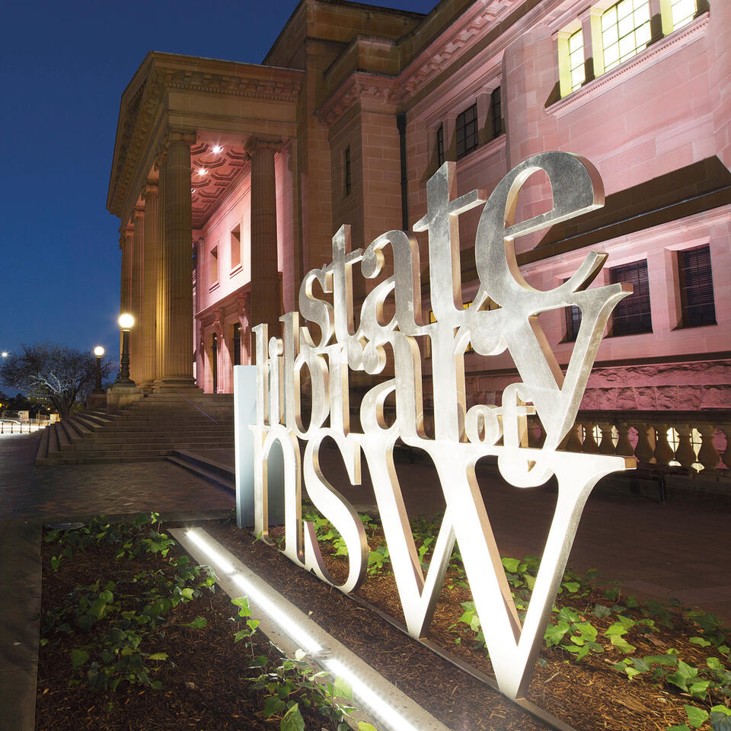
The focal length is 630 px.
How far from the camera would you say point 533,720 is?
2729mm

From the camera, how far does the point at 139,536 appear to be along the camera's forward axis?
6.44 metres

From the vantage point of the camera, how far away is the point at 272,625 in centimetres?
398

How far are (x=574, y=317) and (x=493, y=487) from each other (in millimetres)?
6484

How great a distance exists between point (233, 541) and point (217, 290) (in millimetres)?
34031

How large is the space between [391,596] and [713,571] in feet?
8.97

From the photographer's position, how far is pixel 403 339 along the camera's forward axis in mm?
3910

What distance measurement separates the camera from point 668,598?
4.35 m

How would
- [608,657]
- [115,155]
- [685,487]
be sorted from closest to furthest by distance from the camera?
1. [608,657]
2. [685,487]
3. [115,155]

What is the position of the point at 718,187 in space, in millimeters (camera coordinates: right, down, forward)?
(6286, -3167, 11227)

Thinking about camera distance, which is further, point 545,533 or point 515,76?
point 515,76

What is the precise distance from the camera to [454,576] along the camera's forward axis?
198 inches

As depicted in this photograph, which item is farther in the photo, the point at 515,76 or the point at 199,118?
the point at 199,118

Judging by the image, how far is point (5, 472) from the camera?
13.4m

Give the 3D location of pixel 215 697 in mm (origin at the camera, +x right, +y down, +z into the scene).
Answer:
(-737, 1626, 3090)

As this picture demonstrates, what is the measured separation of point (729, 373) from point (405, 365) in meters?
8.86

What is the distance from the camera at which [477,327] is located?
3.30 m

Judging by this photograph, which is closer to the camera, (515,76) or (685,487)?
(685,487)

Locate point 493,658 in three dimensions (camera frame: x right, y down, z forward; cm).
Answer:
(63, 144, 309)

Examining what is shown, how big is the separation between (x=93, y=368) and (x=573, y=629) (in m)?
66.9

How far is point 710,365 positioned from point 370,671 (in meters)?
9.89

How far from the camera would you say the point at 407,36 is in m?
21.3

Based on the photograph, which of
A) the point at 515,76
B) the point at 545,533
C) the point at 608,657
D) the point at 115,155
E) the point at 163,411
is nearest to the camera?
the point at 608,657
